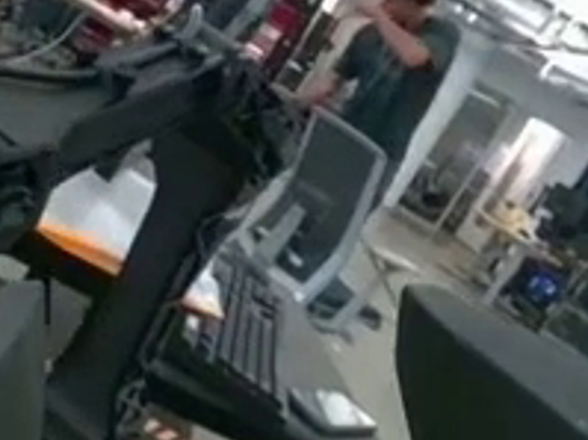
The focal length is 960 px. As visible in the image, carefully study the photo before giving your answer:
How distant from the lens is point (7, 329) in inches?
3.52

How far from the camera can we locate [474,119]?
5368 mm

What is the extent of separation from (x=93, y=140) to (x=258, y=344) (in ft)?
2.777

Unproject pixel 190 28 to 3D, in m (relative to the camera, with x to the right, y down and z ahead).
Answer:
(-0.059, -0.108, 0.534)

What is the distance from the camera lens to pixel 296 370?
126.9cm

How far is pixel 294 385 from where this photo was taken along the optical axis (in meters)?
1.206

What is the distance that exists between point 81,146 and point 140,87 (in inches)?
2.45

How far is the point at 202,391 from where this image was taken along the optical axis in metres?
1.064

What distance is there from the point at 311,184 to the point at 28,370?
11.135 ft

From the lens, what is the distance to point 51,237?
962 mm

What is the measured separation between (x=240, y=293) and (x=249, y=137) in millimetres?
841

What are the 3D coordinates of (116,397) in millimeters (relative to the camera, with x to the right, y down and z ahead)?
(-125, 123, 666)

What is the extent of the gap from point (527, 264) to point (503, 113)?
81.1cm

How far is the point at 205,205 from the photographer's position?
0.609m

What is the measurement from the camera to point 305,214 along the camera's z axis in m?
3.491

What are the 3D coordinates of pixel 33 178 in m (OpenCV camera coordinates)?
(-0.104, -0.016, 0.373)

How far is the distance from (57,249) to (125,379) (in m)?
0.339

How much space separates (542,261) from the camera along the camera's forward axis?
5.352 meters
